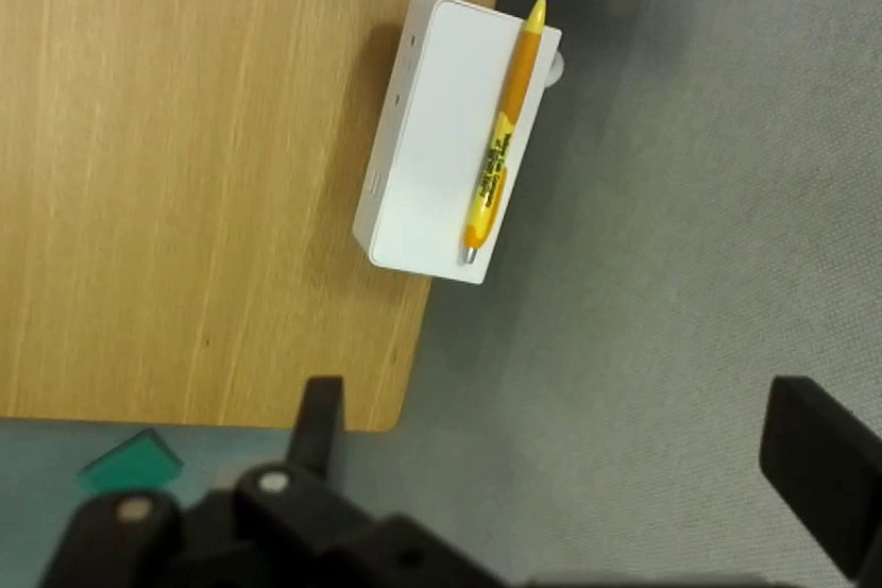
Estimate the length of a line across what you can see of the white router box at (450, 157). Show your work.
Actual span: about 13.5 cm
Edge pixels: (420, 273), (490, 9)
Apparent span = sqrt((490 - 420)^2 + (273 - 9)^2) = 273 px
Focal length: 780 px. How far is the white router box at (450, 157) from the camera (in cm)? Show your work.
Distance = focal length * actual span / apparent span = 780 * 13.5 / 273 = 38.6 cm
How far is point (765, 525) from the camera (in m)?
0.369
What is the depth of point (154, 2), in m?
0.413
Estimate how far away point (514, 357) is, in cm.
57.2
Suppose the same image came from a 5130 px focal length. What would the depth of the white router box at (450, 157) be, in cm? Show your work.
Distance = focal length * actual span / apparent span = 5130 * 13.5 / 273 = 253.7 cm
